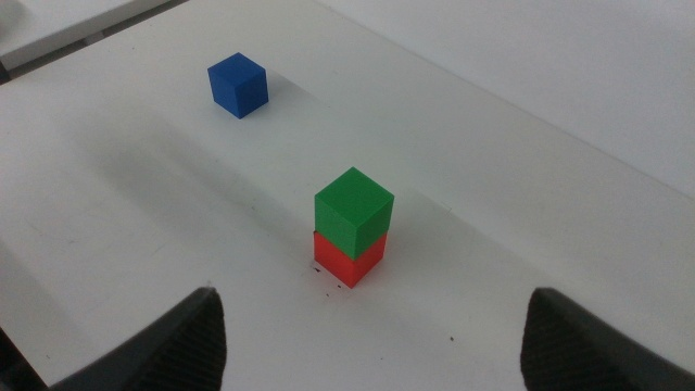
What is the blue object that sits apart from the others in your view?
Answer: It is a plain blue cube.
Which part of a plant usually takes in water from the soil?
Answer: The roots
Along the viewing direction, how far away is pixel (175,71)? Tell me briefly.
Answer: The z-distance from the camera to pixel (175,71) is 690 mm.
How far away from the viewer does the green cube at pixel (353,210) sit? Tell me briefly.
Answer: The depth of the green cube at pixel (353,210) is 408 mm.
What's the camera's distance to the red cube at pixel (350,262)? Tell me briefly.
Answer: The red cube at pixel (350,262) sits 449 mm from the camera.
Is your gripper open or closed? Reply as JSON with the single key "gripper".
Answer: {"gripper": "open"}
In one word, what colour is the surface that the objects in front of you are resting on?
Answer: White
